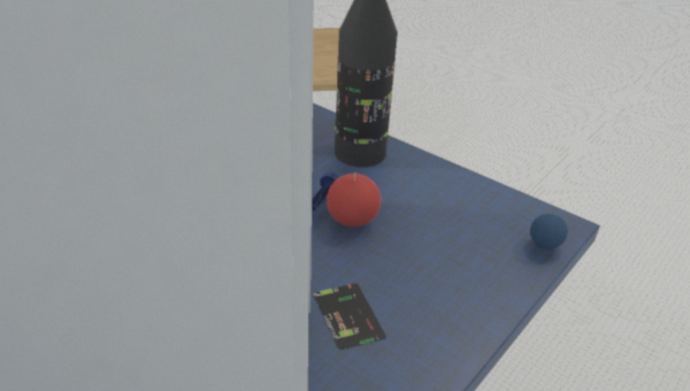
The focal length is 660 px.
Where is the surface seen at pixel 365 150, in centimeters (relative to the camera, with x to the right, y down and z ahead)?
(2.8, -6.3, 92.5)

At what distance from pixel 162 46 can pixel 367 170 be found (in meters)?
0.67

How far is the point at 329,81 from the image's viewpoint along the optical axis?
80.29 inches

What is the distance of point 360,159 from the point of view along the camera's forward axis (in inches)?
36.75

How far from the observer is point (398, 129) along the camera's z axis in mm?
2708

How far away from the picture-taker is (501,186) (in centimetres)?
91.7

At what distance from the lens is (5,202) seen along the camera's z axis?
1.054 ft

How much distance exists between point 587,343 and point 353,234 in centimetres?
126.6

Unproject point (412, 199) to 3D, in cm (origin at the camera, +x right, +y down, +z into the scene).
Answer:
(8.9, 0.6, 88.7)

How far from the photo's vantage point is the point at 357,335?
0.69 m

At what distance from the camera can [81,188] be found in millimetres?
318

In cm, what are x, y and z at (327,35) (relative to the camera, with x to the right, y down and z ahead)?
(-6.3, -55.7, 230.9)

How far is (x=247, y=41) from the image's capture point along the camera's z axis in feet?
0.91

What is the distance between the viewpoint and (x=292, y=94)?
0.30 metres
